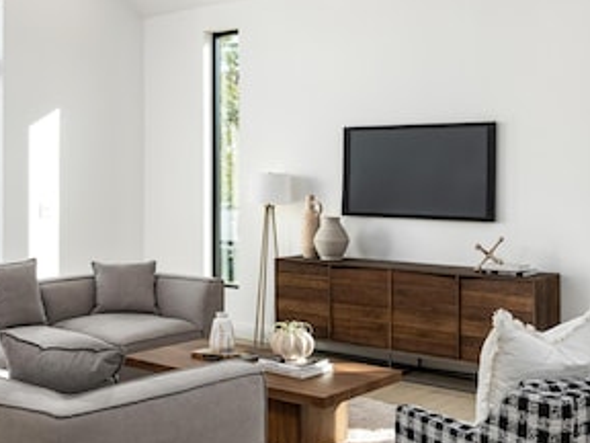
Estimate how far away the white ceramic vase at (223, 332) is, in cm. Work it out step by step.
Opposite edges: (222, 311), (222, 353)
Actual size ≈ 22.7 cm
Size in the image = 353 − 311 = 42 px
Focal length ≈ 860 px
Distance from the camera = focal length × actual size / size in the image = 860 × 22.7 / 42 = 464.8 cm
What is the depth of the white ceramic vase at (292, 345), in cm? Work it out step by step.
Opposite edges: (269, 342), (315, 342)
Actual size ≈ 23.9 cm
Size in the image = 315 − 269 = 46 px
Distance from the camera = focal length × actual size / size in the image = 860 × 23.9 / 46 = 446.8 cm
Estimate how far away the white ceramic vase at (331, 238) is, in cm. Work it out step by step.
Opposite edges: (331, 215), (331, 260)
Actual size ≈ 33.3 cm
Size in the image = 260 − 215 = 45 px
Distance from the camera = focal length × actual size / size in the image = 860 × 33.3 / 45 = 636.4 cm
